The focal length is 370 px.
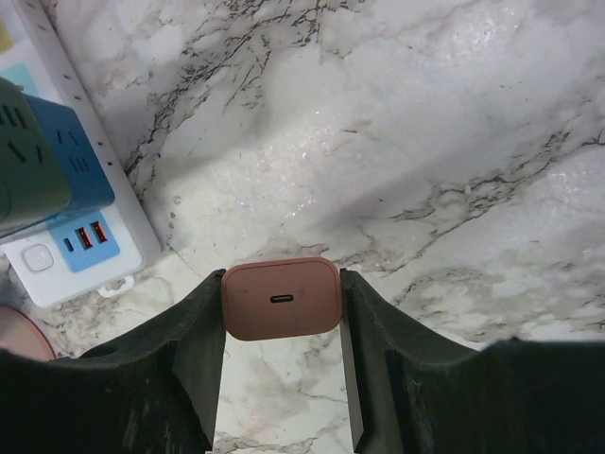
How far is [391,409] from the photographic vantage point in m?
0.063

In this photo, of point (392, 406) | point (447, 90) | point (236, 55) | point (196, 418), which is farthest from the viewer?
point (236, 55)

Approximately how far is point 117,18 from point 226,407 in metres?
0.272

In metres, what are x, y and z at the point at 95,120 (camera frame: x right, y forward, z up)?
(-0.130, 0.227, 0.068)

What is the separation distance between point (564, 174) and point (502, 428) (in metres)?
0.162

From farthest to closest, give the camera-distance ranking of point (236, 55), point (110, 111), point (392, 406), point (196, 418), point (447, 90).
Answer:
point (110, 111) > point (236, 55) > point (447, 90) > point (196, 418) > point (392, 406)

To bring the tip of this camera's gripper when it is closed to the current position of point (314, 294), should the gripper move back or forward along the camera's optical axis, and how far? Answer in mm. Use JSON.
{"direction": "back", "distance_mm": 18}

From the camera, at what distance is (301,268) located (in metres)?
0.132

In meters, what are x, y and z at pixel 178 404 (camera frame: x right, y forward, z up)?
(-0.027, 0.079, -0.037)

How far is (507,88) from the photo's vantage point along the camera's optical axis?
15.6cm

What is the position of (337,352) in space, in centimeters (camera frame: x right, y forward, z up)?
(2.0, 23.1, -7.6)

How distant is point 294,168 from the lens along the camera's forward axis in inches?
7.92

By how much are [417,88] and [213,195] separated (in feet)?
0.422

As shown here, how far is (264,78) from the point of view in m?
0.191

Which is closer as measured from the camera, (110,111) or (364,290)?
(364,290)

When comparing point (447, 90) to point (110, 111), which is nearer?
point (447, 90)

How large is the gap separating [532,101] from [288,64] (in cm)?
11.2

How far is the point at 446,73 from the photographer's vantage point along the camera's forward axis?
0.162m

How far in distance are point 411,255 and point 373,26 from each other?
11.2cm

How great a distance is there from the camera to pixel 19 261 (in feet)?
0.728

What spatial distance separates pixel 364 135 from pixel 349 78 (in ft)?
0.091

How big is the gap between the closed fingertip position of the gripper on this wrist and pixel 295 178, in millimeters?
72

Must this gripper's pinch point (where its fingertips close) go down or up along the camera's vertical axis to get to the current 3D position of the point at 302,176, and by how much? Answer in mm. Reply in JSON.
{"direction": "up", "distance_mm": 48}

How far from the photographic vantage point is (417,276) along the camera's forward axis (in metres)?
0.197

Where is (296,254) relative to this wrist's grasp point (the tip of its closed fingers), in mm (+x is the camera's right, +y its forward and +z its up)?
(0, 69, 5)

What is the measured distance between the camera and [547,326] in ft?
0.597

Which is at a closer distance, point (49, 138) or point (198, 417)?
point (198, 417)
